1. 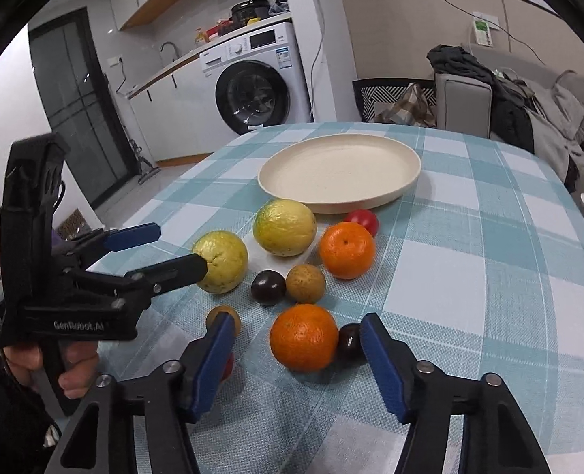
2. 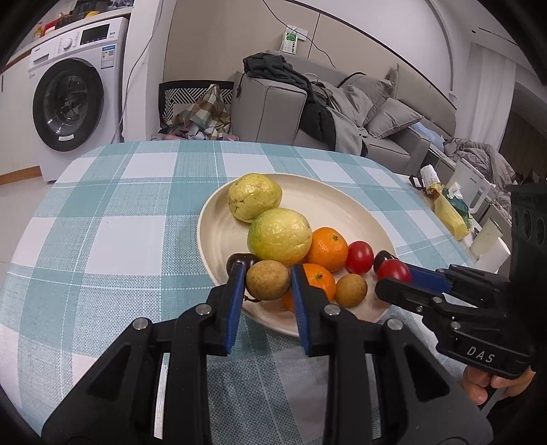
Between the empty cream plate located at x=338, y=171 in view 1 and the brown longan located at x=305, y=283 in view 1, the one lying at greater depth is the empty cream plate.
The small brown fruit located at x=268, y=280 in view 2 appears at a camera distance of 4.4 inches.
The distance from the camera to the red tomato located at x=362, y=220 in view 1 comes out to 7.6 inches.
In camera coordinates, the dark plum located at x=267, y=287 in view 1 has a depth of 6.7 inches.
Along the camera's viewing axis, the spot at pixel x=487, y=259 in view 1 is 6.4 inches out.
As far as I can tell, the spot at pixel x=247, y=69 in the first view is 42.3 inches from the camera.
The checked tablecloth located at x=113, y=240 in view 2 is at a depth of 6.3 inches.
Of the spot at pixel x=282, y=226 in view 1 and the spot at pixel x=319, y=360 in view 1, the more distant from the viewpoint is the spot at pixel x=282, y=226 in view 1.
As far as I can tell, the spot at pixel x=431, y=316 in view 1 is 5.6 inches from the camera.
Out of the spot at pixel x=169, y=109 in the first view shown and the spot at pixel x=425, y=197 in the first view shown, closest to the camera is the spot at pixel x=425, y=197 in the first view shown.
